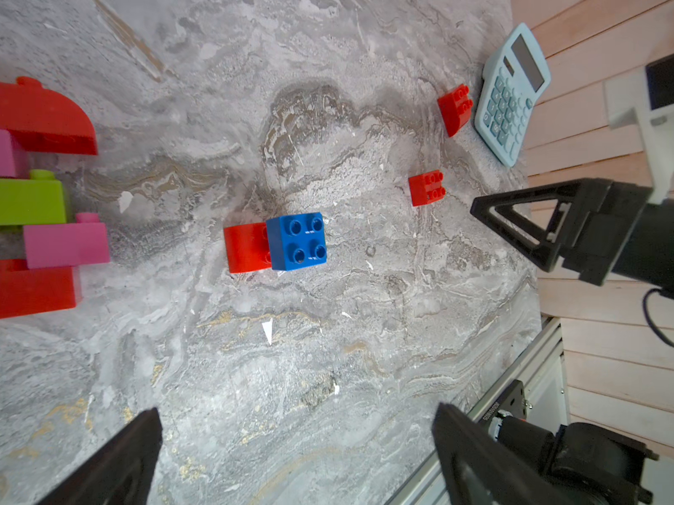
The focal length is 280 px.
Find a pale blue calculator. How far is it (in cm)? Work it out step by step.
Position in the image: (517, 76)
Endpoints: (486, 144), (533, 36)
Span in the image = sqrt((533 - 486)^2 + (144 - 36)^2) = 118 px
Physical span: about 16.2 cm
Depth = focal length * physical span / span in the image = 280 * 16.2 / 118 = 38.4 cm
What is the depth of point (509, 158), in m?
0.43
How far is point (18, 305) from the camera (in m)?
0.13
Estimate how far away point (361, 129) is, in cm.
28.2
